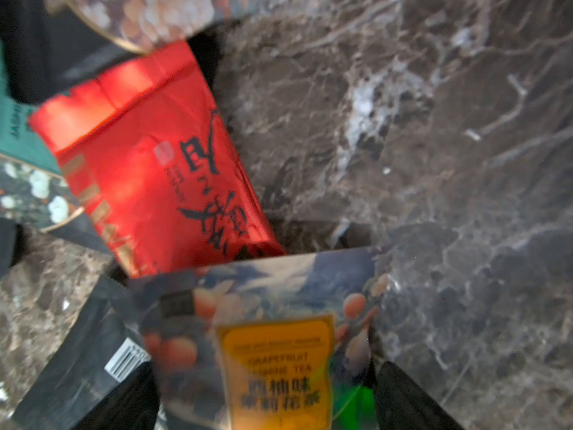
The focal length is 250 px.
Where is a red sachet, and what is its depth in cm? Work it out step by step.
Pixel: (135, 136)
Edge pixels: (87, 212), (232, 144)
Span in the image = √((232 − 87)² + (212 − 144)²) = 160 px
True span ≈ 4.8 cm
Depth = focal length × true span ÷ span in the image = 250 × 4.8 ÷ 160 = 7.5 cm
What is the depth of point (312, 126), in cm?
8.4
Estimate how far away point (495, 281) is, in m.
0.089
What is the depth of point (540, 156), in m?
0.082
